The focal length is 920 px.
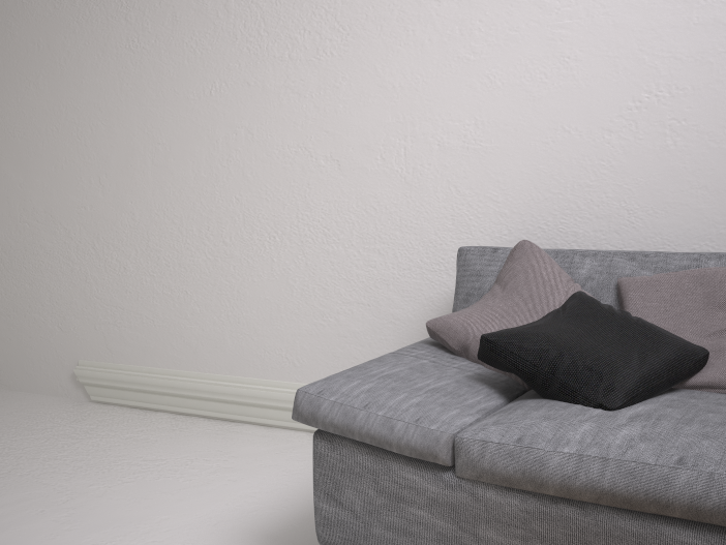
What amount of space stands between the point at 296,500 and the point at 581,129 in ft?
4.83

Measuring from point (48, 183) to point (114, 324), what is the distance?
28.7 inches

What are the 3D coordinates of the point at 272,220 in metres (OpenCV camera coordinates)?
(-0.35, -0.20, 3.56)

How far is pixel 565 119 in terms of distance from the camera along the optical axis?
2.95m

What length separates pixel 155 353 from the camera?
3958 mm

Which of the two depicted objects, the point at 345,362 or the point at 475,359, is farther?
the point at 345,362

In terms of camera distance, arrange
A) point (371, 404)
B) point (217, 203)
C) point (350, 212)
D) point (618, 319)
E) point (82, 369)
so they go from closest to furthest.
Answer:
point (371, 404) → point (618, 319) → point (350, 212) → point (217, 203) → point (82, 369)

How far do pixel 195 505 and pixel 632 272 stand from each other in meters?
1.49

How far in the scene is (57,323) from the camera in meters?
4.24

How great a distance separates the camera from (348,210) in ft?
11.1

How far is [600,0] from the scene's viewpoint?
2848 mm

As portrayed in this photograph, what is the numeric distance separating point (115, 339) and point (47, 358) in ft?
1.55

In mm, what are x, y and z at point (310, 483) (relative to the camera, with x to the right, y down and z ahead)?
(-172, 693, 3002)

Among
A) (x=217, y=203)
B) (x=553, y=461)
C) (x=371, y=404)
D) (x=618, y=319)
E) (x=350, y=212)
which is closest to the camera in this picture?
(x=553, y=461)

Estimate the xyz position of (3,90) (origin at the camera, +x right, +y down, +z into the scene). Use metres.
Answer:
(-1.68, -0.85, 4.24)

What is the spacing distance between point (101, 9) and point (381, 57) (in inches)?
54.3

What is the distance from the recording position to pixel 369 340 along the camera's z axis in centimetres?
341

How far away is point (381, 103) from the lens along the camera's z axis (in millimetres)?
3267

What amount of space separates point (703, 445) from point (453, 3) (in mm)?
1817

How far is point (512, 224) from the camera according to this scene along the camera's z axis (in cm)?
307

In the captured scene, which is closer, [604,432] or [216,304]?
[604,432]

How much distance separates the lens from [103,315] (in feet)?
13.4

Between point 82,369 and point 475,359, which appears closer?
point 475,359
